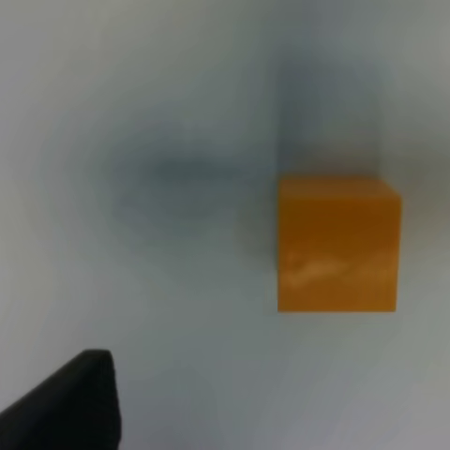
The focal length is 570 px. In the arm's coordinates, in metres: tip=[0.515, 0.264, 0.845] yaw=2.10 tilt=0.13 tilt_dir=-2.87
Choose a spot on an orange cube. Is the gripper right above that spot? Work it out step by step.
Orange cube: pixel (338, 244)
Going straight down, the gripper lands at: (300, 269)
Gap right in the picture ~ 0.013 m
Gap up in the picture ~ 0.008 m
Picture right, in the arm's axes = (cos(yaw), sin(yaw)) = (cos(2.10), sin(2.10)) = (-0.505, 0.863)
Picture up, in the arm's axes = (-sin(yaw), cos(yaw)) = (-0.863, -0.505)
Move = gap right * picture right + gap up * picture up = 0.013 * (-0.505, 0.863) + 0.008 * (-0.863, -0.505) = (-0.013, 0.007) m
New position = tip + move = (0.515, 0.264) + (-0.013, 0.007) = (0.502, 0.271) m
Distance to move = sqrt((-0.013)**2 + 0.007**2) = 0.015 m
Lined up (within 0.02 m)? 0.015 < 0.02, so yes
